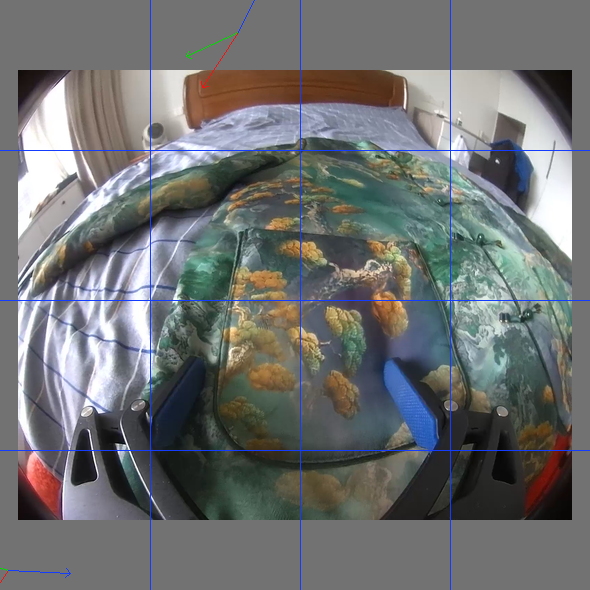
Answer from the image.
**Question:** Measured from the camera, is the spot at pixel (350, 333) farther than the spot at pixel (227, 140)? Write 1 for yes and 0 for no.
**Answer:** 0

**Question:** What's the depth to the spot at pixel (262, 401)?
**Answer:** 8.6 cm

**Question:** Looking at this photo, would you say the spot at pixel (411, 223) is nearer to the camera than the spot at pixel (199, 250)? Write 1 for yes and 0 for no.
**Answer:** 0

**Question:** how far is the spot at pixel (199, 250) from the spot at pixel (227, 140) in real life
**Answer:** 65.6 cm

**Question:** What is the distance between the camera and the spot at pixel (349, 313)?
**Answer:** 11.2 cm

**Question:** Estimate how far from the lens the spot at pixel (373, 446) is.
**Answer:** 7.1 cm

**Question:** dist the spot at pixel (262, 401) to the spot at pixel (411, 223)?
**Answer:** 18.3 cm

